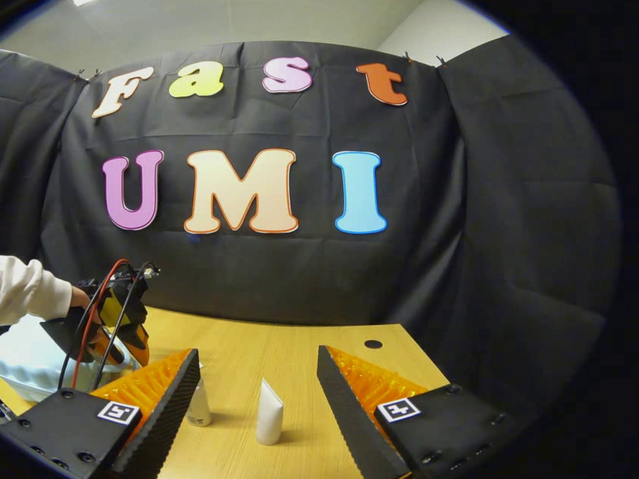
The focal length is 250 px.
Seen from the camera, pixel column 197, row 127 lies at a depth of 783 millimeters.
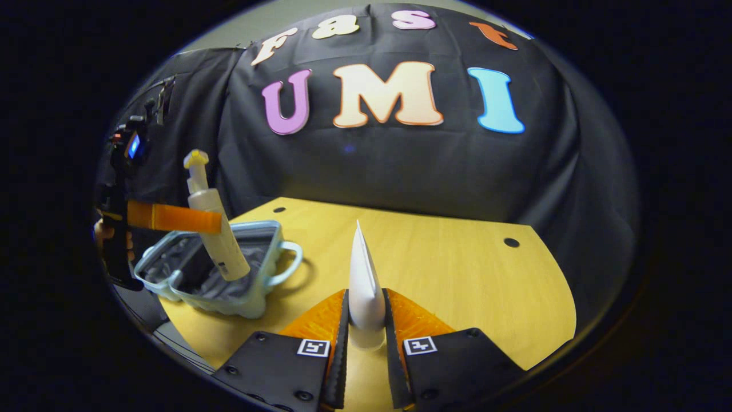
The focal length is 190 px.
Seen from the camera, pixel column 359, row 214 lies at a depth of 703 millimeters.
